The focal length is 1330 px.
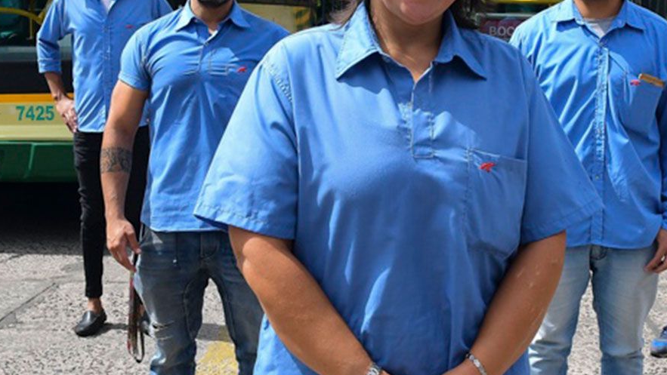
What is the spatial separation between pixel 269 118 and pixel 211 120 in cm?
204

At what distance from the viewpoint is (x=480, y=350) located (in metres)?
2.06

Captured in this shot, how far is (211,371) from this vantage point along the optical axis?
5.68m

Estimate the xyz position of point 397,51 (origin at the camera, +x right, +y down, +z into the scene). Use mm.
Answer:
(105, -221, 2157)

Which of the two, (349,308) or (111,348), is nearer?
(349,308)

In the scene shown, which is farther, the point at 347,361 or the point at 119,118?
the point at 119,118

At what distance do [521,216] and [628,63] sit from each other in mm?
1901

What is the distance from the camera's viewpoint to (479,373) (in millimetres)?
2052

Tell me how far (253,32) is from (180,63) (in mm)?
273

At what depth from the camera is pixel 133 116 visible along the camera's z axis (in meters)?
4.33

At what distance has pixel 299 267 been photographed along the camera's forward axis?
6.80 ft

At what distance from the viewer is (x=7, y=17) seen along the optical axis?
8.56 metres

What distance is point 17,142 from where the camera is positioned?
8528mm

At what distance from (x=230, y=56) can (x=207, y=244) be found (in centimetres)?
59

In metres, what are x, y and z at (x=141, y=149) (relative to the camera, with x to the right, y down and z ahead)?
(-0.77, -0.15, 5.47)

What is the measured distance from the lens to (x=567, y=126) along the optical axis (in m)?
3.97

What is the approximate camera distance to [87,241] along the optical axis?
6327mm

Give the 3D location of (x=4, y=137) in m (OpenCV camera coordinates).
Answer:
(-2.04, -0.31, 8.54)

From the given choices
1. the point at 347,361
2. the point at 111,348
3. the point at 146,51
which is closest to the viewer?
the point at 347,361

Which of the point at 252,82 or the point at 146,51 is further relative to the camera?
the point at 146,51

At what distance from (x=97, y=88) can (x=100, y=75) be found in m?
0.07

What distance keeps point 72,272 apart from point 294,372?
578 centimetres

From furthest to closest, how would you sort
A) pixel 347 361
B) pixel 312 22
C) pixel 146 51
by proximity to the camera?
pixel 312 22, pixel 146 51, pixel 347 361
